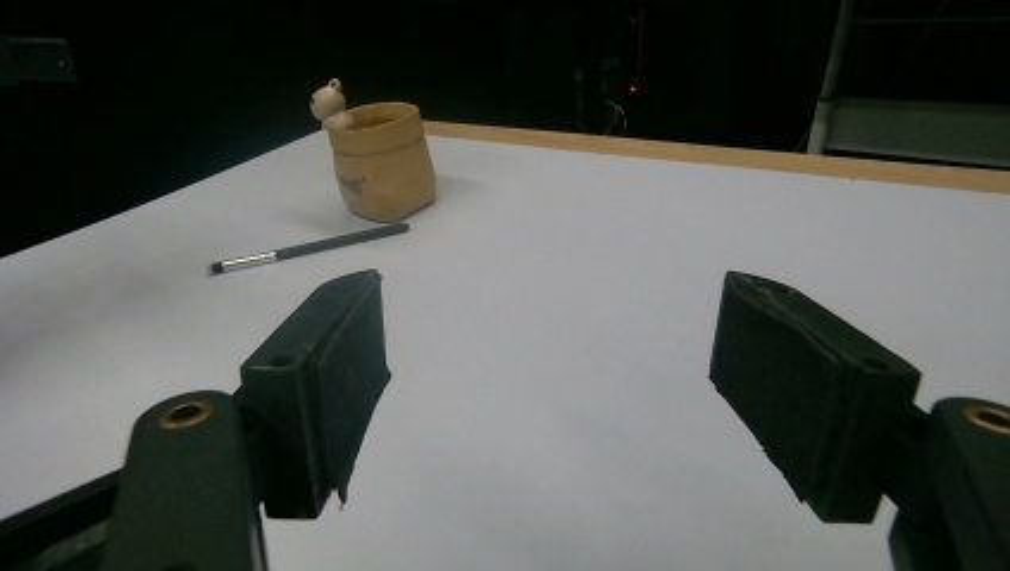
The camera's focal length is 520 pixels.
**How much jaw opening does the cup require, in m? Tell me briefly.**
Best guess: 0.075 metres.

